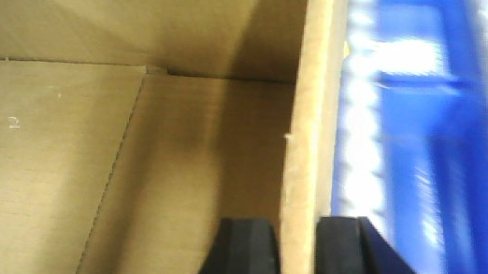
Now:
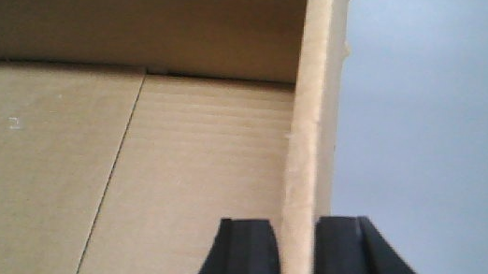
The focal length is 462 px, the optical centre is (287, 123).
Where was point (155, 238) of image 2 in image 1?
[155, 237]
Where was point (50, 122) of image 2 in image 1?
[51, 120]
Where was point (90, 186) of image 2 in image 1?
[90, 185]
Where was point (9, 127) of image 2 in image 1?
[10, 126]
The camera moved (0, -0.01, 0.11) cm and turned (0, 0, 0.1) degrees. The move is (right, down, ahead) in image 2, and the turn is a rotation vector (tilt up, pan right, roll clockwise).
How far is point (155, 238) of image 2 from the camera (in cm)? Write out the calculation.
Match in image 1: (155, 237)
Lens distortion: small
Without the rotation = (155, 237) rotated by (0, 0, -0.1) degrees = (155, 237)
Shift in y = 237 − 238 = -1 px, too small to triangulate
Depth by eye ≈ 29.4 cm
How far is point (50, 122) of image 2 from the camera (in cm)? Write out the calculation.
Match in image 1: (51, 120)
Lens distortion: small
Without the rotation = (51, 120) rotated by (0, 0, -0.1) degrees = (51, 120)
Shift in y = 120 − 122 = -2 px, too small to triangulate
Depth by eye ≈ 34.9 cm
